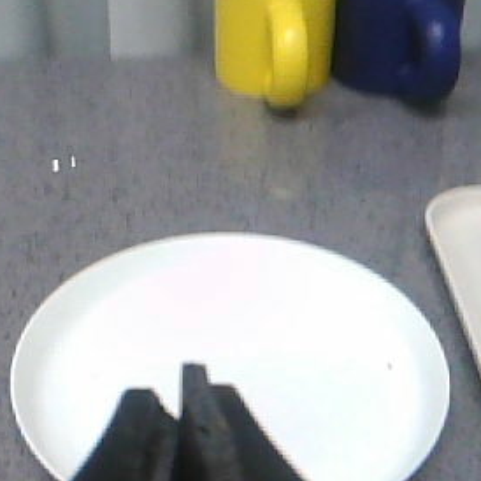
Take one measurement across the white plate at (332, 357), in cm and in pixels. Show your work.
Physical size ≈ 18.7 cm
Edge pixels: (20, 340), (448, 393)
Size in pixels = √((448 − 20)² + (393 − 340)²) = 431 px
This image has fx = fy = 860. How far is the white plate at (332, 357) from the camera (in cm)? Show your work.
Depth = focal length × physical size ÷ size in pixels = 860 × 18.7 ÷ 431 = 37.3 cm
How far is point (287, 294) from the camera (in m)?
0.43
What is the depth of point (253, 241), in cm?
45.0
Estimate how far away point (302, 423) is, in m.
0.37
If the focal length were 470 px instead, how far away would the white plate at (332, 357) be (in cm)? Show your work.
Depth = focal length × physical size ÷ size in pixels = 470 × 18.7 ÷ 431 = 20.4 cm
